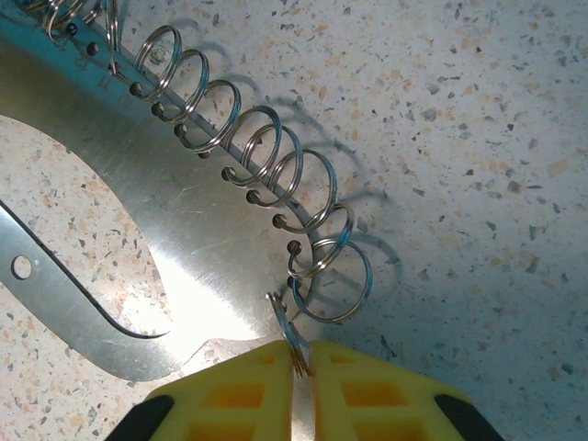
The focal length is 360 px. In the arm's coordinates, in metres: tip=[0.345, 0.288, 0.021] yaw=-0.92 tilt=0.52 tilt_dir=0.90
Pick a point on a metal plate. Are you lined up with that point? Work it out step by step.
Metal plate: pixel (215, 245)
Going straight down, the gripper lands at: (305, 347)
Offset right in the picture: about -0.026 m
Offset up in the picture: about 0.029 m
Picture right, in the arm's axes = (cos(yaw), sin(yaw)) = (cos(-0.92), sin(-0.92)) = (0.606, -0.796)
Picture up, in the arm's axes = (-sin(yaw), cos(yaw)) = (0.796, 0.606)
Move = offset right * picture right + offset up * picture up = -0.026 * (0.606, -0.796) + 0.029 * (0.796, 0.606) = (0.007, 0.038) m
New position = tip + move = (0.345, 0.288) + (0.007, 0.038) = (0.352, 0.326) m
Distance to move = sqrt(0.007^2 + 0.038^2) = 0.039 m
Lined up (within 0.02 m)? 0.039 >= 0.02, so no
